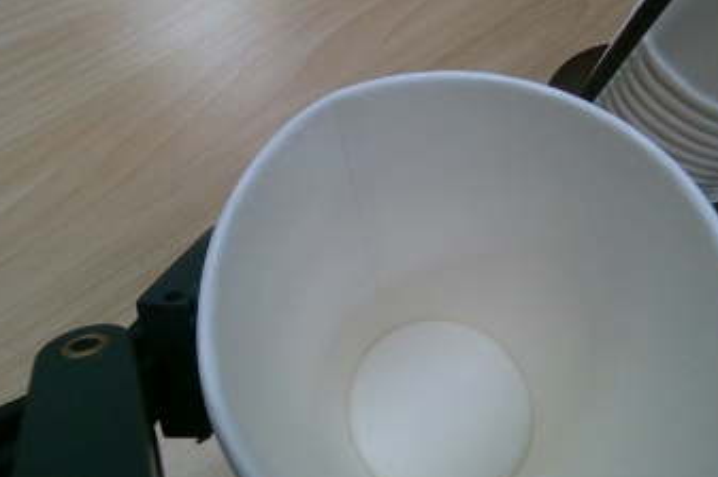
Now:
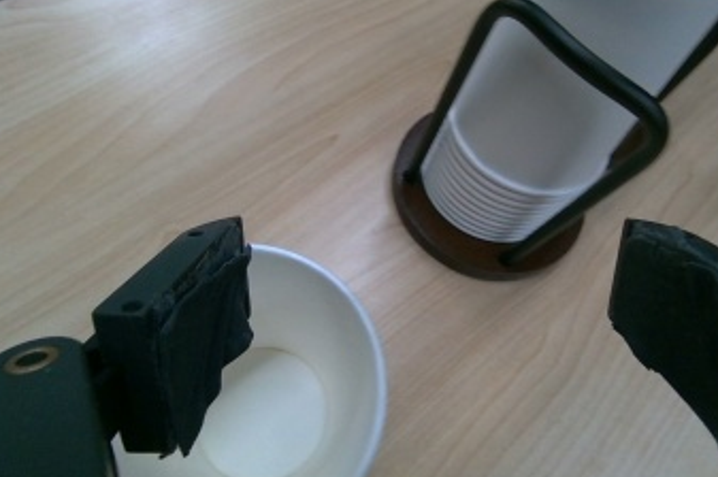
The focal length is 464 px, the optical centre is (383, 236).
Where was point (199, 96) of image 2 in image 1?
[302, 50]
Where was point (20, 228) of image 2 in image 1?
[116, 200]
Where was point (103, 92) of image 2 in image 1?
[197, 50]
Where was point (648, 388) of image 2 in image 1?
out of view
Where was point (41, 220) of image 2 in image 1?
[138, 190]
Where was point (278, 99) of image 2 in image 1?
[390, 49]
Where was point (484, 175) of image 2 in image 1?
[699, 108]
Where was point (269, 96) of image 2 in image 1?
[380, 47]
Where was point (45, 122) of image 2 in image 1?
[138, 84]
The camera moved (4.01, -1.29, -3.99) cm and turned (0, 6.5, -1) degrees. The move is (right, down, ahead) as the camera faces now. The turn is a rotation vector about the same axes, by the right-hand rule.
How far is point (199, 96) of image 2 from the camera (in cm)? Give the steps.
Match in image 1: (302, 50)
Lens distortion: small
Corrected for the turn = (302, 50) rotated by (0, -6.5, 1) degrees = (250, 43)
Disparity in y = 43 − 96 = -53 px
Pixels from centre = 43 − 236 = -193 px
Depth = (focal length × move down − pixels from centre × move ahead) / disparity = (464 × (-1.29) − (-193) × (-3.99)) / (-53) = (-598.56 − 770.07) / (-53) = -1368.63 / (-53) = 25.8 cm
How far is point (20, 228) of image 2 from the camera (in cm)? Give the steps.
Match in image 1: (116, 200)
Lens distortion: small
Corrected for the turn = (116, 200) rotated by (0, -6.5, 1) degrees = (41, 192)
Disparity in y = 192 − 228 = -36 px
Pixels from centre = 192 − 236 = -44 px
Depth = (focal length × move down − pixels from centre × move ahead) / disparity = (464 × (-1.29) − (-44) × (-3.99)) / (-36) = (-598.56 − 175.56) / (-36) = -774.12 / (-36) = 21.5 cm
